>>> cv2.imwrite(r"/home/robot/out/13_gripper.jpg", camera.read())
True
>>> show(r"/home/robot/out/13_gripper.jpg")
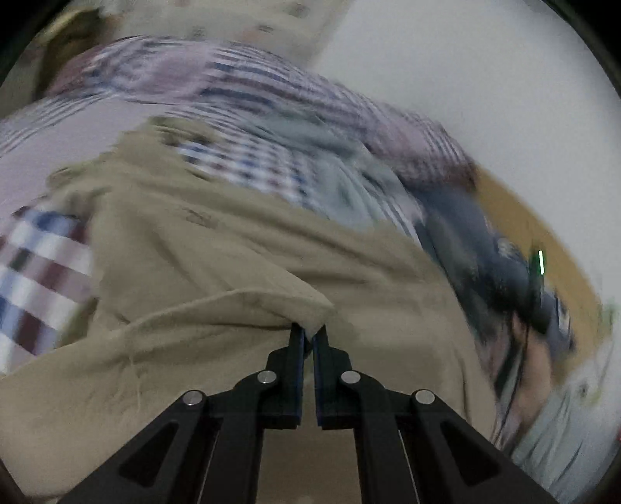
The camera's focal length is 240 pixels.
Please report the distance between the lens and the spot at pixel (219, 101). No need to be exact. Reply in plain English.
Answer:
Relative to the camera, the spot at pixel (219, 101) sits at a depth of 57 centimeters.
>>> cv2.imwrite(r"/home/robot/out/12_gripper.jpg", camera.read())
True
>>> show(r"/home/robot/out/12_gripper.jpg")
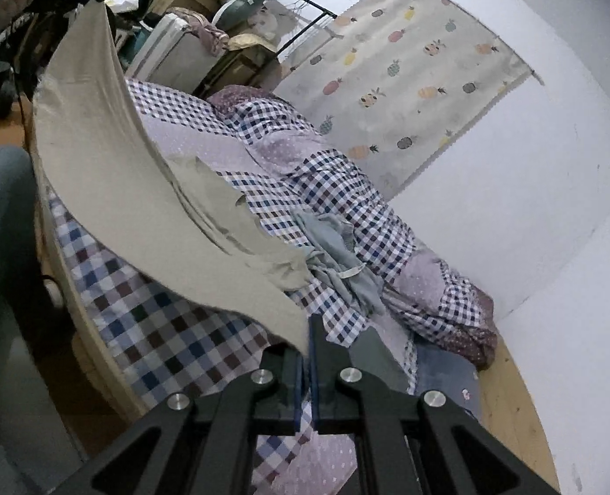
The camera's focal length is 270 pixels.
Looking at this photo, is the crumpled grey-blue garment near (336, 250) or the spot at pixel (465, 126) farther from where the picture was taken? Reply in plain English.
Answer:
Of the crumpled grey-blue garment near (336, 250) and the spot at pixel (465, 126), the one sitting further away is the spot at pixel (465, 126).
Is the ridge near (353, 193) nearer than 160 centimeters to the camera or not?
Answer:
Yes
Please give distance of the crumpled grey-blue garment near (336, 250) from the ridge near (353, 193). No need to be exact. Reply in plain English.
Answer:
The segment joining the crumpled grey-blue garment near (336, 250) and the ridge near (353, 193) has a length of 35 centimeters.
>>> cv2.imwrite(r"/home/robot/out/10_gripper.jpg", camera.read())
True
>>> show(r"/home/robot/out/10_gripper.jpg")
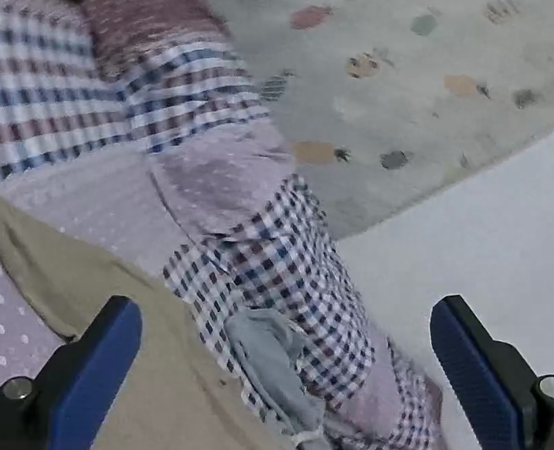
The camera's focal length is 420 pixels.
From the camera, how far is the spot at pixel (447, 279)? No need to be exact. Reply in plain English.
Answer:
The z-distance from the camera to the spot at pixel (447, 279) is 162 centimeters.
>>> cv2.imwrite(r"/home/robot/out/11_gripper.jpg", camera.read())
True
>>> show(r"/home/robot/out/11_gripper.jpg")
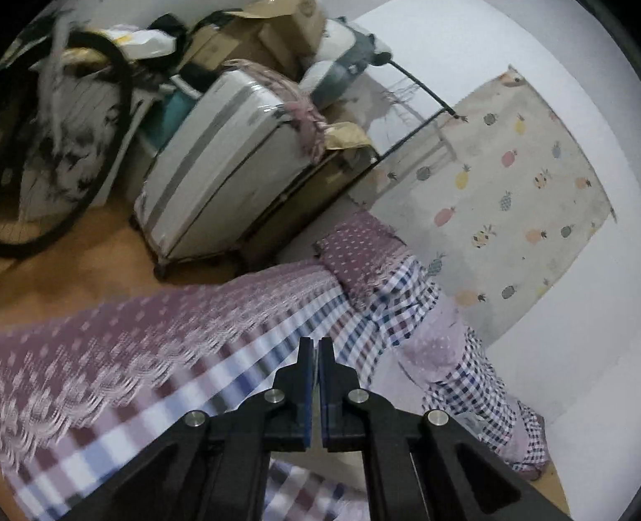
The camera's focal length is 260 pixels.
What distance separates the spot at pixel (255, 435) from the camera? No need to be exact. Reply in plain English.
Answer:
As far as I can tell, the spot at pixel (255, 435) is 6 centimeters from the camera.
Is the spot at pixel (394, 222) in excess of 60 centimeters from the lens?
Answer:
Yes
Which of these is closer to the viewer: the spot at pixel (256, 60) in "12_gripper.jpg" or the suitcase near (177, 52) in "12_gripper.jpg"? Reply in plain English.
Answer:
Comparing how far the spot at pixel (256, 60) in "12_gripper.jpg" and the suitcase near (177, 52) in "12_gripper.jpg" are from the camera, the nearer is the suitcase near (177, 52) in "12_gripper.jpg".
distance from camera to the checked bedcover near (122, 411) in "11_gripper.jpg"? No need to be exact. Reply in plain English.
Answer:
Measured from the camera, the checked bedcover near (122, 411) in "11_gripper.jpg" is 13 centimeters away.
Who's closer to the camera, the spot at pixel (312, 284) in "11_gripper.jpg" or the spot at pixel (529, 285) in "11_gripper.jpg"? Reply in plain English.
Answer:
Of the two, the spot at pixel (312, 284) in "11_gripper.jpg" and the spot at pixel (529, 285) in "11_gripper.jpg", the one nearest the camera is the spot at pixel (312, 284) in "11_gripper.jpg".
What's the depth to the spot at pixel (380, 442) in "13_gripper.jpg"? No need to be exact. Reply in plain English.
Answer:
Relative to the camera, the spot at pixel (380, 442) in "13_gripper.jpg" sits at a depth of 5 centimeters.
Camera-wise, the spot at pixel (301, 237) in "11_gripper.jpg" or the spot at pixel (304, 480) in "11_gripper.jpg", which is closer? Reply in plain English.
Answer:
Weighing the spot at pixel (301, 237) in "11_gripper.jpg" against the spot at pixel (304, 480) in "11_gripper.jpg" for camera distance, the nearer is the spot at pixel (304, 480) in "11_gripper.jpg".
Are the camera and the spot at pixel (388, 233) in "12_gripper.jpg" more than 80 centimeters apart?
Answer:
Yes
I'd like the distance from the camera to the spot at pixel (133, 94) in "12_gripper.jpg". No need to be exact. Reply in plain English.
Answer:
As far as I can tell, the spot at pixel (133, 94) in "12_gripper.jpg" is 67 centimeters from the camera.
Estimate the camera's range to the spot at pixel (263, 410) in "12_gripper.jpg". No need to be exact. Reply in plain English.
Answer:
Measured from the camera, the spot at pixel (263, 410) in "12_gripper.jpg" is 7 centimeters away.
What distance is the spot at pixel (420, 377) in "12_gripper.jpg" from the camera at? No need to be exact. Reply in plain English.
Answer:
The estimated depth of the spot at pixel (420, 377) in "12_gripper.jpg" from the camera is 94 centimeters.
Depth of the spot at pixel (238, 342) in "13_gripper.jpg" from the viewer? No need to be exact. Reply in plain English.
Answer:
The spot at pixel (238, 342) in "13_gripper.jpg" lies at roughly 15 centimeters from the camera.
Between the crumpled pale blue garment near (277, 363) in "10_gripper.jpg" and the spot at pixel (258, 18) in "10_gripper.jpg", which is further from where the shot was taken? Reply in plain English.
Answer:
Between the spot at pixel (258, 18) in "10_gripper.jpg" and the crumpled pale blue garment near (277, 363) in "10_gripper.jpg", the more distant from the lens is the spot at pixel (258, 18) in "10_gripper.jpg".
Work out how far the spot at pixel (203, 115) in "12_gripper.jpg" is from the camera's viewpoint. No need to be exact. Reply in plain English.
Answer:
The estimated depth of the spot at pixel (203, 115) in "12_gripper.jpg" from the camera is 104 centimeters.
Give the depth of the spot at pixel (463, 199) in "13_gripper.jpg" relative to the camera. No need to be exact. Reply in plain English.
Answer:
The distance from the camera to the spot at pixel (463, 199) in "13_gripper.jpg" comes out to 94 centimeters.
